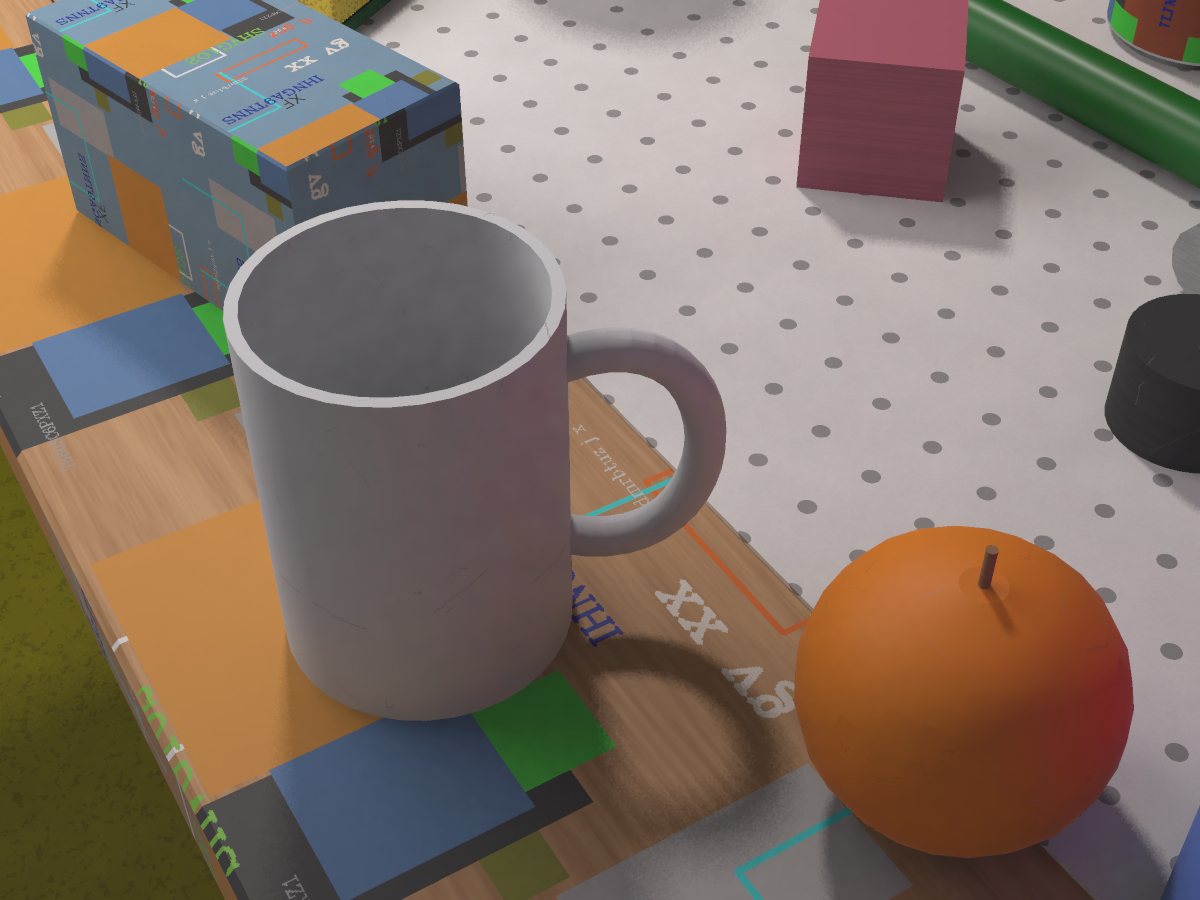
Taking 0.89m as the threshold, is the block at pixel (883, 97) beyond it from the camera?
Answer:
No.
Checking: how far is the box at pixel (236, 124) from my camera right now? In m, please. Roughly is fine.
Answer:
0.44m.
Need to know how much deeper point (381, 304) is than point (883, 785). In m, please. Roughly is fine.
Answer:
0.06m.
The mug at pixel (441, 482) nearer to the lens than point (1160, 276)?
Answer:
Yes.
